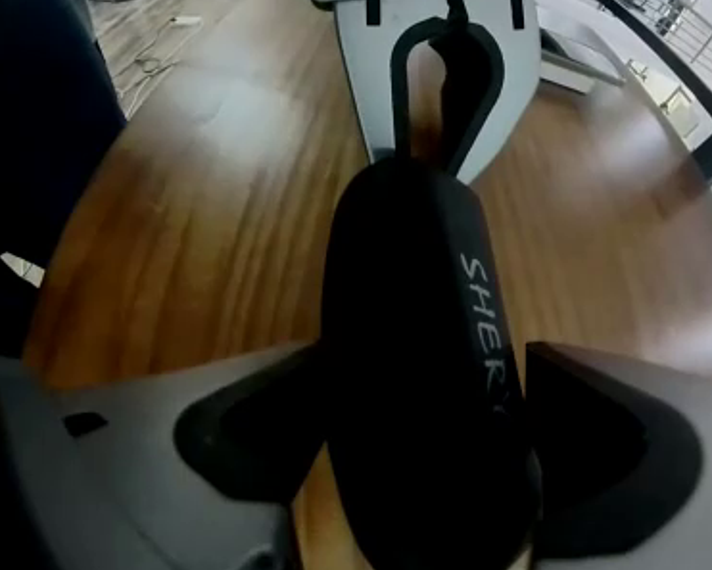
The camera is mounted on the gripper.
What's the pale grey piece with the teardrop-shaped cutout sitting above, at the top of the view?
It is above the brown wood-grain surface.
What is the depth value of the spot near (419,377) (cm)? Leave out the unit.
9.6
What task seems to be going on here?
Unclear, no obvious task in view
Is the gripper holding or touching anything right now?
Nothing that I can clearly see
In the actual world, the spot at pixel (620,70) is how far from the spot near (419,377) (cm)? Leave out the unit.
56.8
Compared with the spot at pixel (557,35), is the spot at pixel (292,179) farther from the camera?
No
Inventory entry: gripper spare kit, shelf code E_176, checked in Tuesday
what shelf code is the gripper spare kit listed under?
The gripper spare kit is listed under shelf code E_176.
What distance is the spot at pixel (202,356) from the camera at (cm)? Leave out the unit.
13.0
